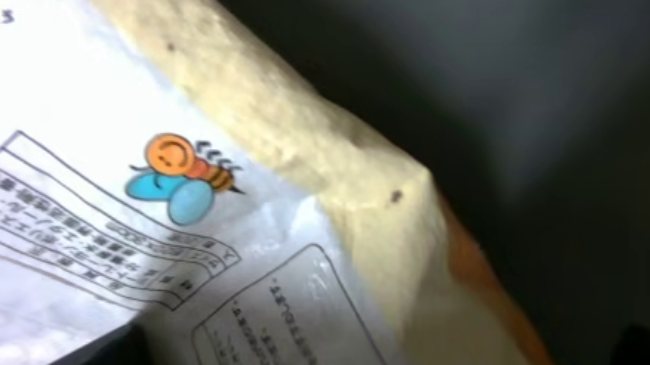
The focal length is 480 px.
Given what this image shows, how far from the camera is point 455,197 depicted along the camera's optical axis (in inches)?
4.96

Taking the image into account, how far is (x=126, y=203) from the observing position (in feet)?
0.291

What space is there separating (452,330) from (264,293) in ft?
0.112

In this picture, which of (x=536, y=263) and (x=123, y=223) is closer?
(x=123, y=223)

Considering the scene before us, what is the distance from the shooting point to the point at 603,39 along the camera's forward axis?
0.119 metres

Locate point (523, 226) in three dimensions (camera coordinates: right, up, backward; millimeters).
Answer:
(54, -12, -127)

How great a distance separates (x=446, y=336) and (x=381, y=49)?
0.239 ft

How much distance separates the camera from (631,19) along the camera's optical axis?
0.388ft

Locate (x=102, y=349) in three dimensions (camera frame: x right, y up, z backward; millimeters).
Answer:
(-38, -29, -87)

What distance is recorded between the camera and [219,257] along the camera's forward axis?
0.093 metres

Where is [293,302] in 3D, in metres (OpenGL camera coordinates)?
(-0.005, -0.021, -0.087)

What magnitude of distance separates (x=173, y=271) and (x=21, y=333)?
1.40 inches

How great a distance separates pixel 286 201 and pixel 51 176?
0.040 meters

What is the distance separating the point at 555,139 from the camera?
0.406ft

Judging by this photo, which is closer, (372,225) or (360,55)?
(372,225)

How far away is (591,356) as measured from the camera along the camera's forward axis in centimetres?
13.2

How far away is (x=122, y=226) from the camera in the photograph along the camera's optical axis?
9.0 centimetres

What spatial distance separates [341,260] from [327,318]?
0.010m

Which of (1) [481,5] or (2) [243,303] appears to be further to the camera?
(1) [481,5]

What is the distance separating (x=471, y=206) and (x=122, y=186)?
3.32 inches

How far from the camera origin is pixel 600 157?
12.4 cm
